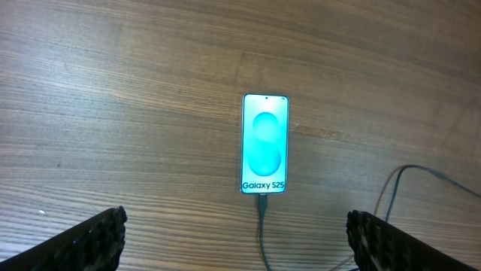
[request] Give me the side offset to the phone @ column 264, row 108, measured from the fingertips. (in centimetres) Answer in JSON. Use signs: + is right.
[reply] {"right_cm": 3.5}
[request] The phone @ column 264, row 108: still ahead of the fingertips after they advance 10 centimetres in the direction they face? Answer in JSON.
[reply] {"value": true}
